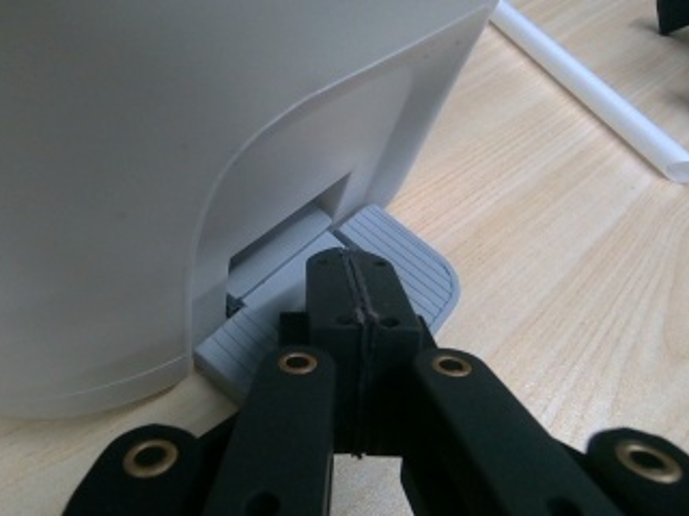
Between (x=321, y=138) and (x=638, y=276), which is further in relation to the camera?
(x=638, y=276)

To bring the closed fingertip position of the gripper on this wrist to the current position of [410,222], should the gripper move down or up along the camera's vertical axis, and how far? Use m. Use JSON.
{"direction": "up", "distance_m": 0.019}

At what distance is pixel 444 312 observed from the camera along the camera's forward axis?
0.351 ft

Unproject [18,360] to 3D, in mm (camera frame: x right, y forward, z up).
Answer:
(-50, 67, -16)

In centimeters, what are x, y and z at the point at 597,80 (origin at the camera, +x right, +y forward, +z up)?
(11.5, 22.4, 8.2)

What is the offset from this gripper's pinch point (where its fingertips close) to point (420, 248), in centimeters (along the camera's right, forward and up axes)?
(2.0, 0.9, 1.0)

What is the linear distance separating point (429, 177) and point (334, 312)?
10.8cm

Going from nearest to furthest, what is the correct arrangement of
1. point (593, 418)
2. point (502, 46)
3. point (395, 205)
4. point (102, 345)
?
point (102, 345) → point (593, 418) → point (395, 205) → point (502, 46)

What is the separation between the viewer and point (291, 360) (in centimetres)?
7.0

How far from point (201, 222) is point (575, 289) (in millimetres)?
134

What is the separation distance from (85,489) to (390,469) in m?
0.072

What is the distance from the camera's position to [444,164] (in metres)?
0.180

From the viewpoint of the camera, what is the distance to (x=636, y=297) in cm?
15.9

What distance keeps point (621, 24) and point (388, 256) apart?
27.9 cm

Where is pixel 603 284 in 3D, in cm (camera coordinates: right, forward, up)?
(8.4, 15.9, -0.9)

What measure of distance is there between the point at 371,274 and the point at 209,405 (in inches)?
1.75

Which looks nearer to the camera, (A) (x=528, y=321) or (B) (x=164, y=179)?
(B) (x=164, y=179)

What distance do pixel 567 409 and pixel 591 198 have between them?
92mm

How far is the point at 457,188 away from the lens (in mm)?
174

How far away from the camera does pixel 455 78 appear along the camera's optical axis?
0.366ft

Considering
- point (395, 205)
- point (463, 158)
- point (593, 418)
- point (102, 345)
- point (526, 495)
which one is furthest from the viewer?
point (463, 158)

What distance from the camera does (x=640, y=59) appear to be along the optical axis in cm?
27.3

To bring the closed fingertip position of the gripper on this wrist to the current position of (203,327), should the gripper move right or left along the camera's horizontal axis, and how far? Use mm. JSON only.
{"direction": "left", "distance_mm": 26}

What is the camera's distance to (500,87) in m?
0.224

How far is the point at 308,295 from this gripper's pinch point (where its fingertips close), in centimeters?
3.0

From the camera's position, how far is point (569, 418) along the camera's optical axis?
0.127m

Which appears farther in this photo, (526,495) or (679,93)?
(679,93)
